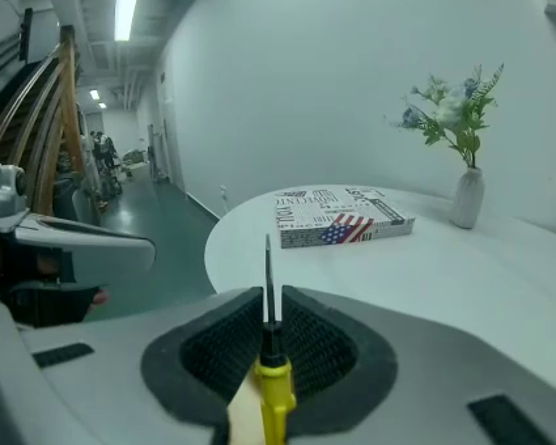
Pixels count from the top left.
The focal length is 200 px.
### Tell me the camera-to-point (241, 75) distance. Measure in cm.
About 95 cm

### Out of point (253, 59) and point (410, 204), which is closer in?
Point (410, 204)

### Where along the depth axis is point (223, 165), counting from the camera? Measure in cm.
About 144 cm

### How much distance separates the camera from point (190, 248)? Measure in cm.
About 159 cm

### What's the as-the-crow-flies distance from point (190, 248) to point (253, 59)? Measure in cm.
About 146 cm

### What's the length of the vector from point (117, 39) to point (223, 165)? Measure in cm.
About 228 cm

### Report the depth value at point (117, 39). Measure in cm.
About 133 cm

